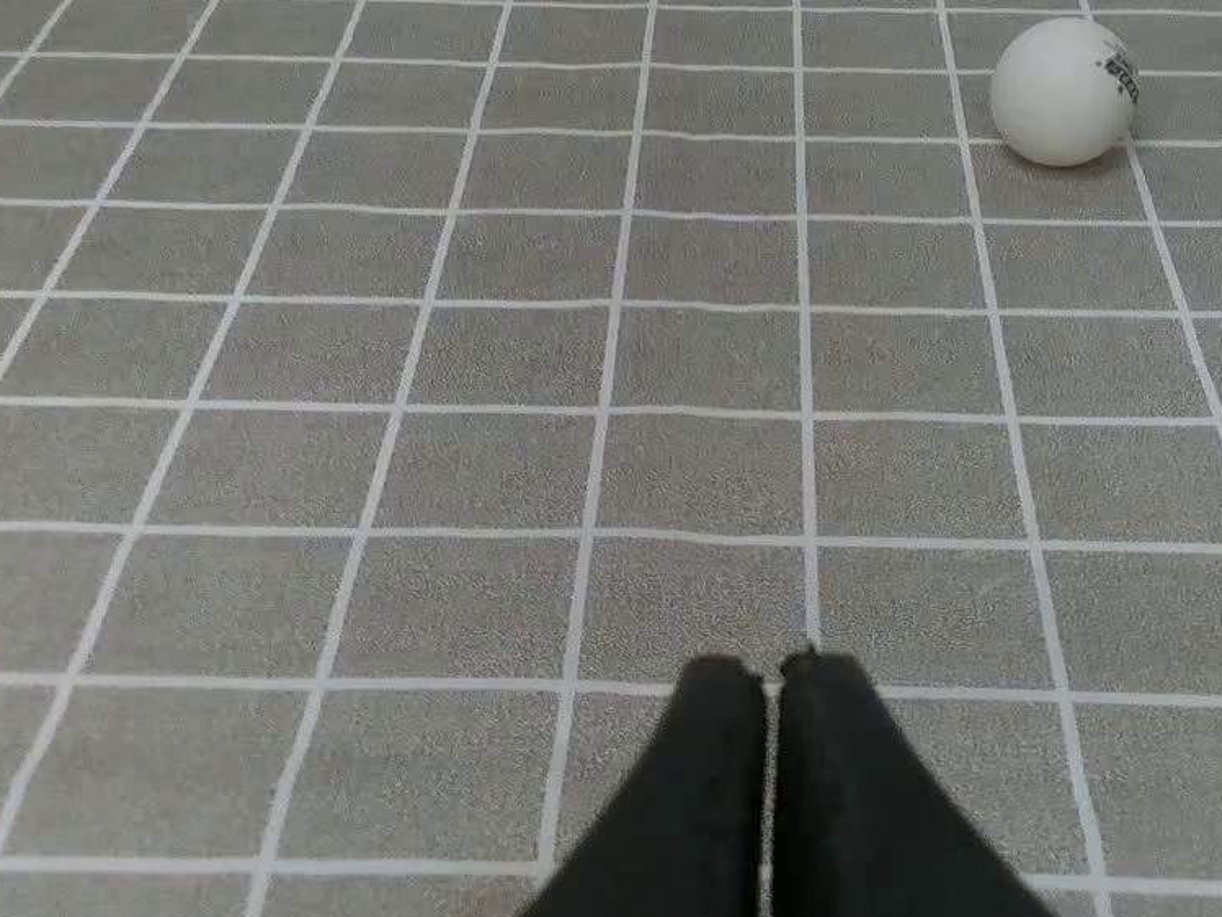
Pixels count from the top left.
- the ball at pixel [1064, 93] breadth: 4cm
